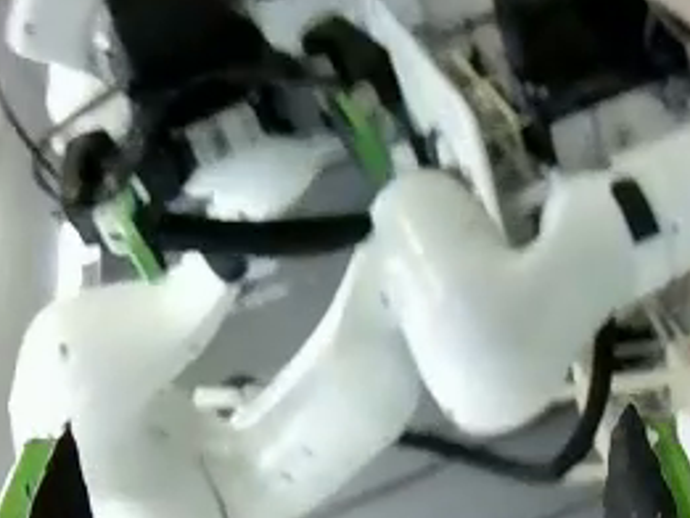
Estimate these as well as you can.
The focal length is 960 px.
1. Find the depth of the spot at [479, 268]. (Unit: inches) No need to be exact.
It's about 29 in away.
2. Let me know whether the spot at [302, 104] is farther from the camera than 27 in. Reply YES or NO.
NO
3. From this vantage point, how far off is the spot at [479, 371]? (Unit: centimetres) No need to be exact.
72 cm.
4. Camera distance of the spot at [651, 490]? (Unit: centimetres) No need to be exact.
The spot at [651, 490] sits about 12 cm away.
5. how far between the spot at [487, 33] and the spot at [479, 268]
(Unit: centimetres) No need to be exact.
About 228 cm, straight-line.
